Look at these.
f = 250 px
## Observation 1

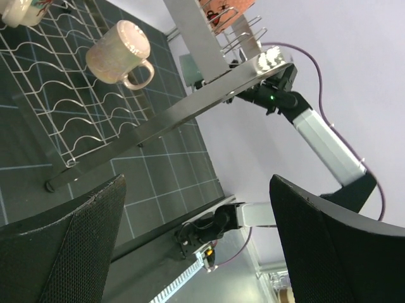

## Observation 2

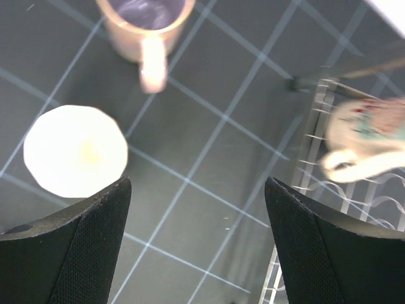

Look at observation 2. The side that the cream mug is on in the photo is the right.
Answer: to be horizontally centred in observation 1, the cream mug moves right.
